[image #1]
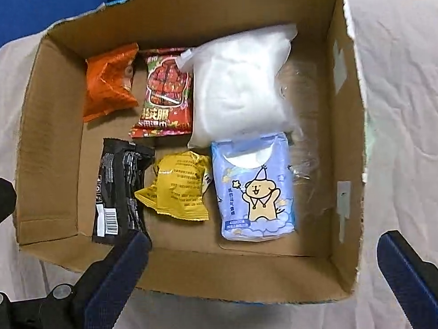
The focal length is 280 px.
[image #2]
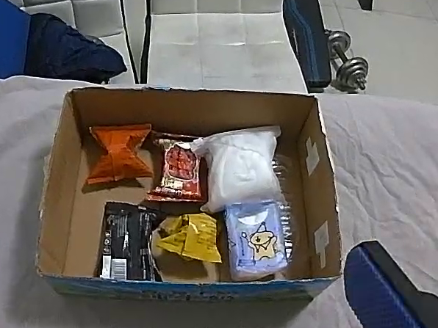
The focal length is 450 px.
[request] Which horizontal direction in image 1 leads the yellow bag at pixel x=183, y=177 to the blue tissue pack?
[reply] Right
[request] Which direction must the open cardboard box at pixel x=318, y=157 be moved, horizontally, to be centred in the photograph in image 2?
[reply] Left
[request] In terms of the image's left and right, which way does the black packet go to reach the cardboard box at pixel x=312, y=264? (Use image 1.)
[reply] Right
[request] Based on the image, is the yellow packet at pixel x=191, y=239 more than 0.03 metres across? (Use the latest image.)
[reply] Yes
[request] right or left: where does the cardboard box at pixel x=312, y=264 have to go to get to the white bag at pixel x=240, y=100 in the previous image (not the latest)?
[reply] Left
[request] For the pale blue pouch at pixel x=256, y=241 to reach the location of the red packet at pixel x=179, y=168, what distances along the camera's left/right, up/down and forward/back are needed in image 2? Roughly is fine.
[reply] 0.09 metres left, 0.08 metres up, 0.07 metres forward
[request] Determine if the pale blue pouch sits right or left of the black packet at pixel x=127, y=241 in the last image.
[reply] Right
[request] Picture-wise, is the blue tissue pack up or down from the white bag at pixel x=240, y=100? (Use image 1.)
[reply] Down
